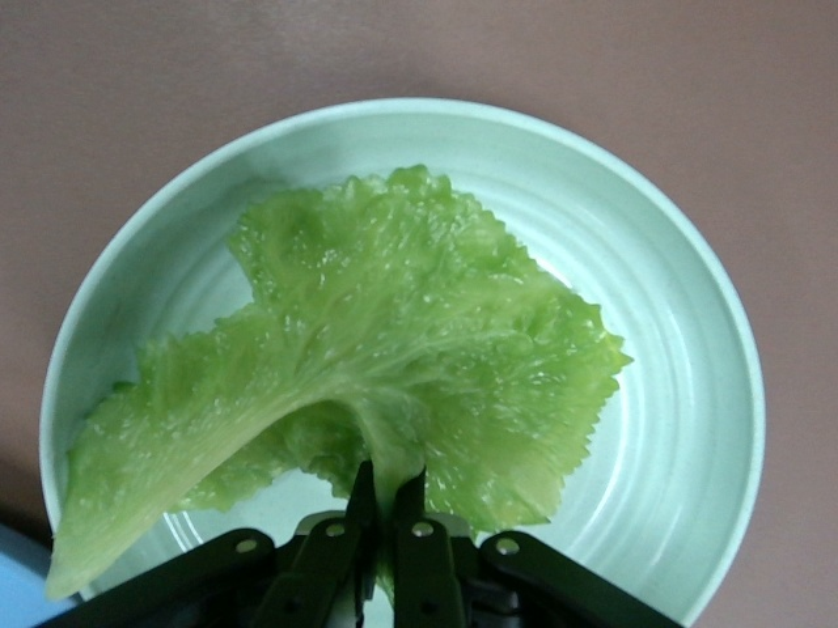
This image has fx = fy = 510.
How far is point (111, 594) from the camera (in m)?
0.095
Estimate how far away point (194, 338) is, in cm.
13.6
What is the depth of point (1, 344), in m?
0.150
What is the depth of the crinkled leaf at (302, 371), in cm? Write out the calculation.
True span ≈ 13.9 cm
Opposite edges: (100, 403), (604, 325)
Span in the image = √((604 − 100)² + (403 − 325)²) = 510 px
Distance = focal length × true span / span in the image = 510 × 13.9 / 510 = 13.9 cm
